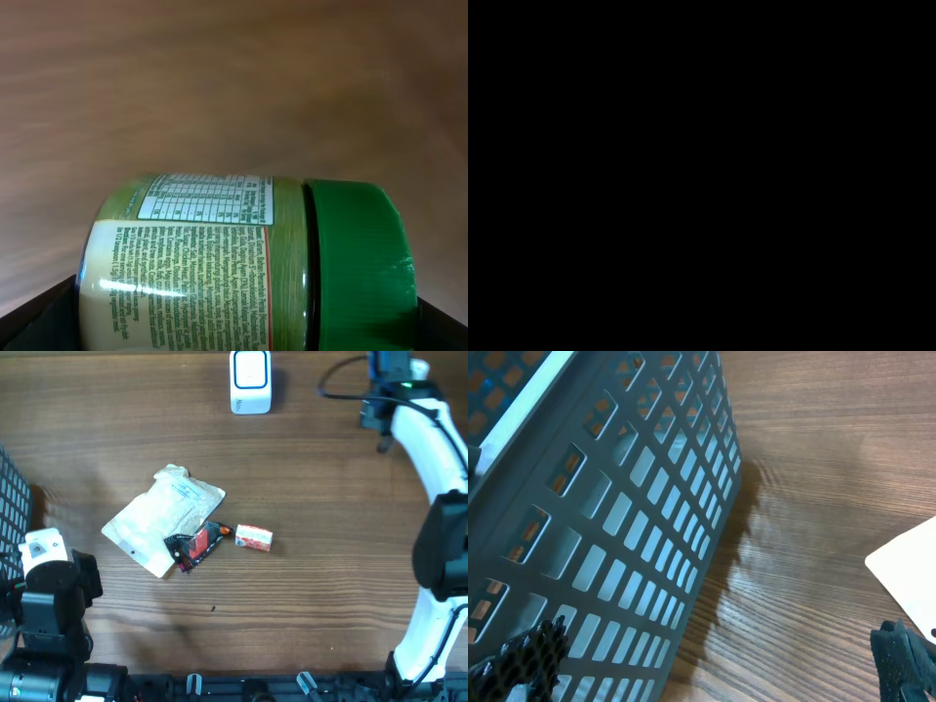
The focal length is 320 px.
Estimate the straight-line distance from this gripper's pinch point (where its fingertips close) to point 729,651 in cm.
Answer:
24.5

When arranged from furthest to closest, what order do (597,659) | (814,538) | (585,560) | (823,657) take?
(814,538), (823,657), (597,659), (585,560)

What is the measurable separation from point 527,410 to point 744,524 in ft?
0.951

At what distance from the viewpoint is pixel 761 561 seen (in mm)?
353

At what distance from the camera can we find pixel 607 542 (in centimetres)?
19.6

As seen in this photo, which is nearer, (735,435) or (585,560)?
(585,560)

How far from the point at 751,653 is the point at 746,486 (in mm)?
205

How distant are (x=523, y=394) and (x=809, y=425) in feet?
1.209

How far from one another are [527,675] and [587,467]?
11.3cm

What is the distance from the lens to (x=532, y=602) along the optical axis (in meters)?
0.156

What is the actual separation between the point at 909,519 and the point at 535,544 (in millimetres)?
330

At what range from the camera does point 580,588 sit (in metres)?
0.186

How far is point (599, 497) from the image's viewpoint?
19.3cm

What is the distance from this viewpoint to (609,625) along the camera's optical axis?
8.49 inches

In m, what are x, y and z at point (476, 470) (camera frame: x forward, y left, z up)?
(0.114, 0.079, 0.020)

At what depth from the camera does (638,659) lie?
25.8 centimetres

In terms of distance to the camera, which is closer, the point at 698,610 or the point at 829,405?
the point at 698,610

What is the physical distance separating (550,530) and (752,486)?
29.1cm

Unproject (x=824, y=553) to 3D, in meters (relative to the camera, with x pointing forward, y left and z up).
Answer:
(0.328, -0.130, -0.028)

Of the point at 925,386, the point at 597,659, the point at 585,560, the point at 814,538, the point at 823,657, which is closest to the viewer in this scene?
the point at 585,560

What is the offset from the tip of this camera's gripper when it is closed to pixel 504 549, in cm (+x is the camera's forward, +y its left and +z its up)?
(4.1, 8.7, 2.4)

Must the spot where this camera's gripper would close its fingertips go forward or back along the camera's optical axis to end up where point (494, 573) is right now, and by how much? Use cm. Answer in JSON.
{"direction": "forward", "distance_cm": 3.9}

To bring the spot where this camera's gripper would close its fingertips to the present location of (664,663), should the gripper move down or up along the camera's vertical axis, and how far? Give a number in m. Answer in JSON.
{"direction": "down", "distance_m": 0.098}

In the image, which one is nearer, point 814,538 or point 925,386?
point 814,538

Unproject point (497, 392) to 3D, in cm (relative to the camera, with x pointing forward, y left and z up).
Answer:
(36.7, 23.0, 15.1)

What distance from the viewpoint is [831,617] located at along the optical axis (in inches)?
11.68

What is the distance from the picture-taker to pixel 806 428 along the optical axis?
415 millimetres
